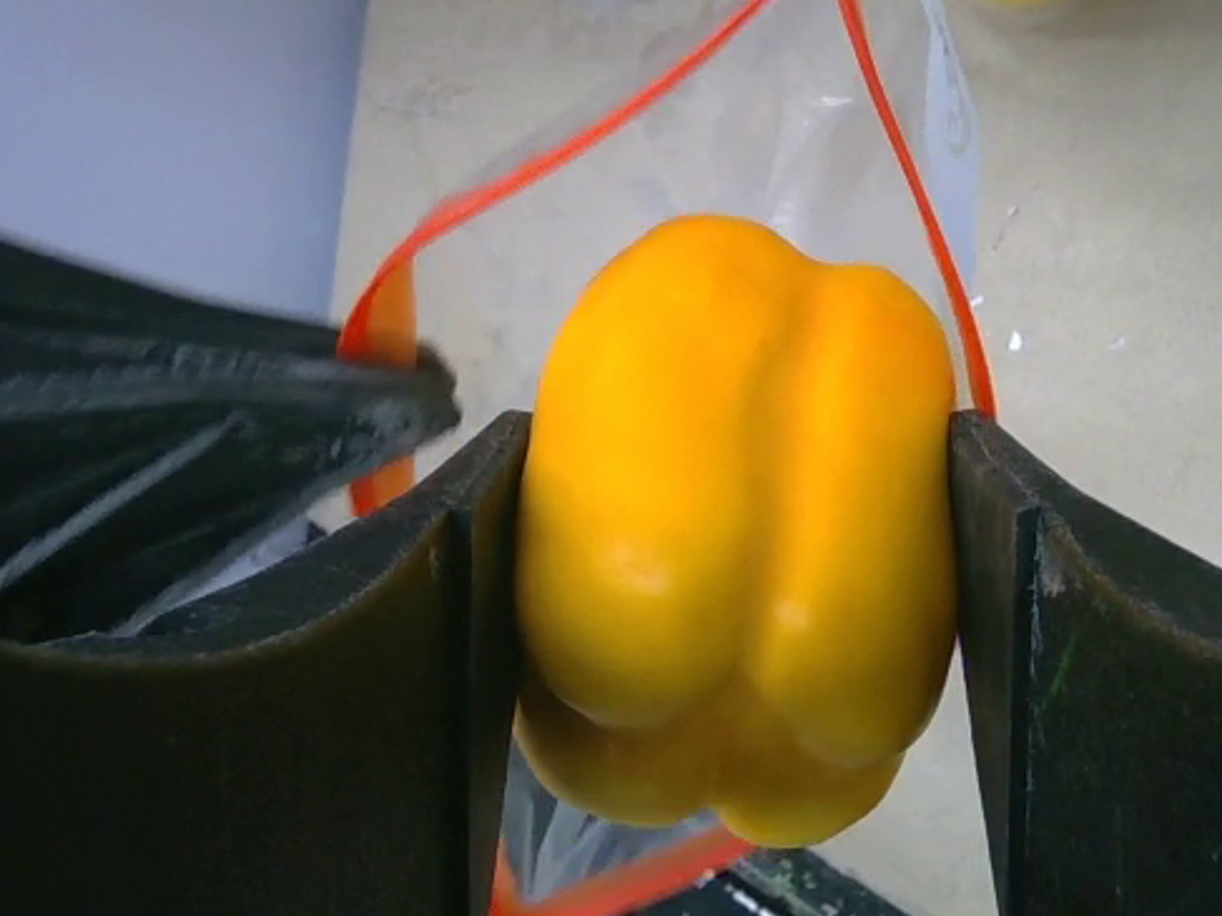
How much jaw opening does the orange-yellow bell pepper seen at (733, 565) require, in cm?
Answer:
It's about 5.5 centimetres across.
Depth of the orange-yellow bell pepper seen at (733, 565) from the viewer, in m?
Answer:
It's 0.116 metres away.
